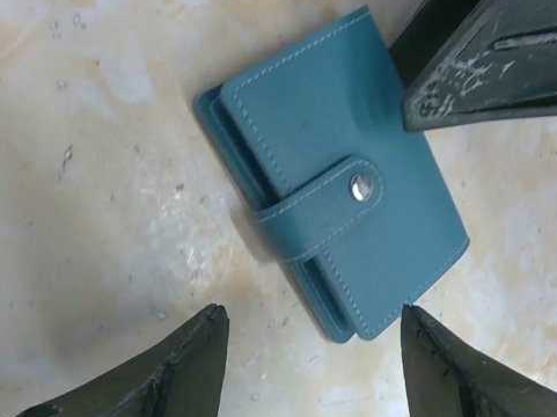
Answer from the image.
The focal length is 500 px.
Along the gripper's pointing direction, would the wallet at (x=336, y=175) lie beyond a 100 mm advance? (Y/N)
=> N
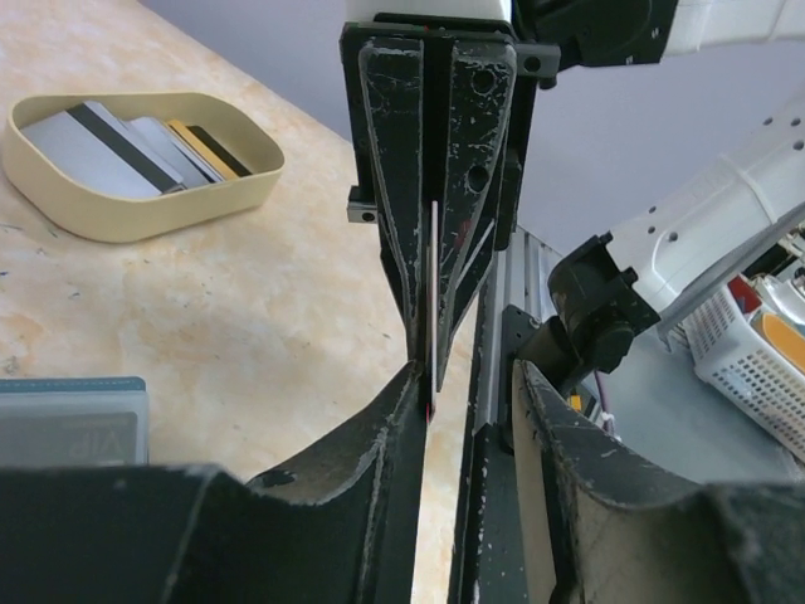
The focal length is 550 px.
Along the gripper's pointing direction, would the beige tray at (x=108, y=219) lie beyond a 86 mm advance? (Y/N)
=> Y
